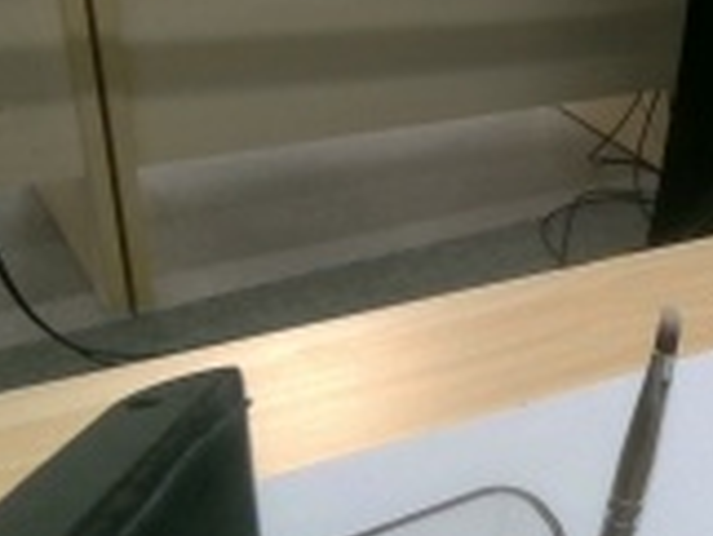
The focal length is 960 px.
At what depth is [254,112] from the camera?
1487mm

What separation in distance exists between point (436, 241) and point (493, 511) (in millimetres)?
1712

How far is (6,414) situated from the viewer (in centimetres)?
36.1

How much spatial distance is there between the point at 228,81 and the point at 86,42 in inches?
7.86

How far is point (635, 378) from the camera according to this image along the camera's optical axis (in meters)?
0.346

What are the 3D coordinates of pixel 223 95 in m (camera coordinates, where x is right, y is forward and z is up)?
(-0.179, 1.448, 0.241)

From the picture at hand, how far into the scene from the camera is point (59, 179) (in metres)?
1.394

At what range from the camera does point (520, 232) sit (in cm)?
190.8

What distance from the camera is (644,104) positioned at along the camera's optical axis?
1892 millimetres

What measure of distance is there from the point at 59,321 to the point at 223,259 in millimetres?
279

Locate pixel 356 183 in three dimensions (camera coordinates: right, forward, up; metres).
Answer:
(0.007, 1.787, 0.149)

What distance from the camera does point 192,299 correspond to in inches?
64.96

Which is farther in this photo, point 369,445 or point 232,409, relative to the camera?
point 369,445

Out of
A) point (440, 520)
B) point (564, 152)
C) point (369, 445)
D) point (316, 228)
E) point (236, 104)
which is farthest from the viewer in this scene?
point (564, 152)

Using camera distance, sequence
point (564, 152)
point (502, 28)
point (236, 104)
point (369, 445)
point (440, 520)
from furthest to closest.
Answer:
point (564, 152), point (502, 28), point (236, 104), point (369, 445), point (440, 520)

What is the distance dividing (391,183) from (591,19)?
0.465 meters

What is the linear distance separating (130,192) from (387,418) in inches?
45.42

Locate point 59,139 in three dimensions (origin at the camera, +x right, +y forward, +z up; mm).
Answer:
(-375, 1366, 163)

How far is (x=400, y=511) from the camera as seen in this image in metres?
0.287

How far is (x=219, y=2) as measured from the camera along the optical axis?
1382mm

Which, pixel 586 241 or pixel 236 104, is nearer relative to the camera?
pixel 236 104

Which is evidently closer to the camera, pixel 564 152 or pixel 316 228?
pixel 316 228

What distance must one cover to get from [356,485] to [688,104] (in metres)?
1.159
